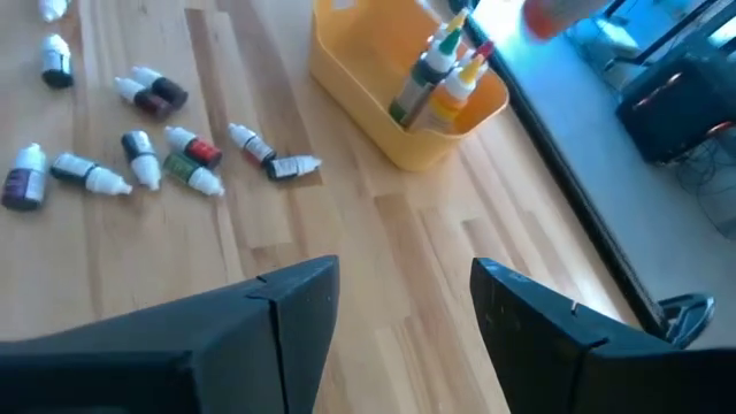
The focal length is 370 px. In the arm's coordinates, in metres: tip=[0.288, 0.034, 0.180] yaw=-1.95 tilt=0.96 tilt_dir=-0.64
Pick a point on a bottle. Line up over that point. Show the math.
Bottle: pixel (24, 188)
Going straight down, the gripper lands at: (297, 369)
Offset right in the image ≈ -0.192 m
Offset up in the image ≈ 0.095 m
Image right, in the arm's axes = (cos(yaw), sin(yaw)) = (cos(-1.95), sin(-1.95)) = (-0.370, -0.929)
Image up, in the arm's axes = (-sin(yaw), cos(yaw)) = (0.929, -0.370)
Move = offset right · image right + offset up · image up = -0.192 · (-0.370, -0.929) + 0.095 · (0.929, -0.370) = (0.159, 0.143) m
New position = tip + move = (0.288, 0.034) + (0.159, 0.143) = (0.447, 0.177) m
Length of the move = √(0.159² + 0.143²) = 0.214 m
Lined up before the move (within 0.02 m)? 0.214 ≥ 0.02, so no
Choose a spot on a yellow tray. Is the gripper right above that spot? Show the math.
Yellow tray: pixel (372, 33)
Going straight down, the gripper lands at: (297, 369)
Offset right in the image ≈ 0.043 m
Offset up in the image ≈ 0.368 m
Image right, in the arm's axes = (cos(yaw), sin(yaw)) = (cos(-1.95), sin(-1.95)) = (-0.370, -0.929)
Image up, in the arm's axes = (-sin(yaw), cos(yaw)) = (0.929, -0.370)
Move = offset right · image right + offset up · image up = 0.043 · (-0.370, -0.929) + 0.368 · (0.929, -0.370) = (0.326, -0.176) m
New position = tip + move = (0.288, 0.034) + (0.326, -0.176) = (0.614, -0.142) m
Length of the move = √(0.326² + (-0.176)²) = 0.370 m
Lined up (within 0.02 m)? 0.370 ≥ 0.02, so no
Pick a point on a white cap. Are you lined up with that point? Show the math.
White cap: pixel (146, 75)
Going straight down, the gripper lands at: (297, 369)
Offset right in the image ≈ -0.158 m
Offset up in the image ≈ 0.221 m
Image right, in the arm's axes = (cos(yaw), sin(yaw)) = (cos(-1.95), sin(-1.95)) = (-0.370, -0.929)
Image up, in the arm's axes = (-sin(yaw), cos(yaw)) = (0.929, -0.370)
Move = offset right · image right + offset up · image up = -0.158 · (-0.370, -0.929) + 0.221 · (0.929, -0.370) = (0.264, 0.065) m
New position = tip + move = (0.288, 0.034) + (0.264, 0.065) = (0.552, 0.099) m
Length of the move = √(0.264² + 0.065²) = 0.272 m
Lined up (within 0.02 m)? 0.272 ≥ 0.02, so no
